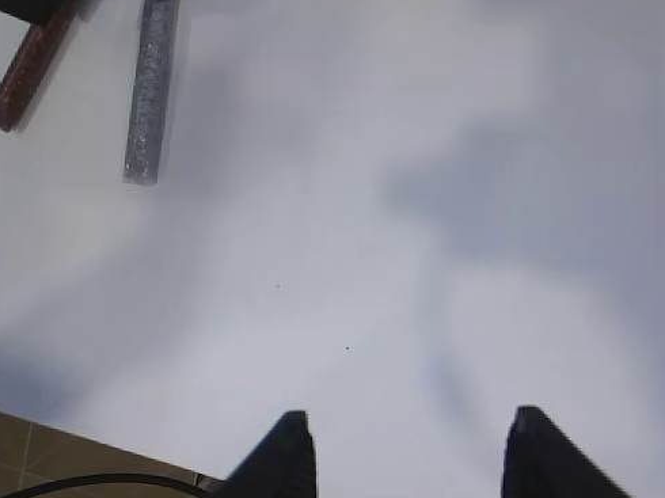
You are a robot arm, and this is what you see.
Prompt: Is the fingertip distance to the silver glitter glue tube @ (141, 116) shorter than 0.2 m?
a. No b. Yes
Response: a.

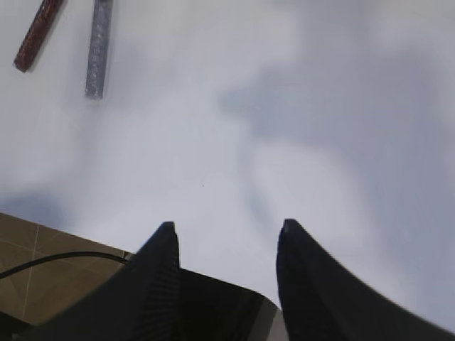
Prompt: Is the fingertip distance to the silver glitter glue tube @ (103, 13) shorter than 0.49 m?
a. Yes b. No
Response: a.

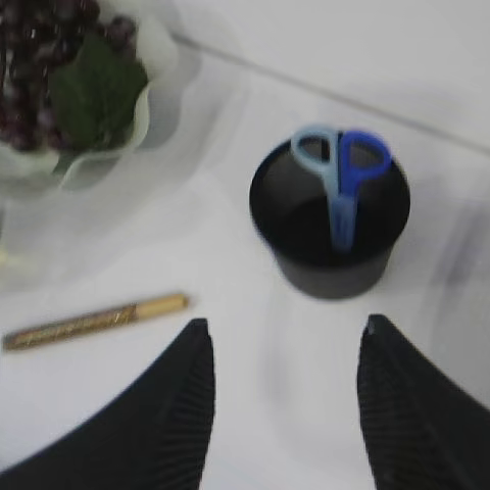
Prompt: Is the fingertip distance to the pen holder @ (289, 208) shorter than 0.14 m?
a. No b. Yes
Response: a.

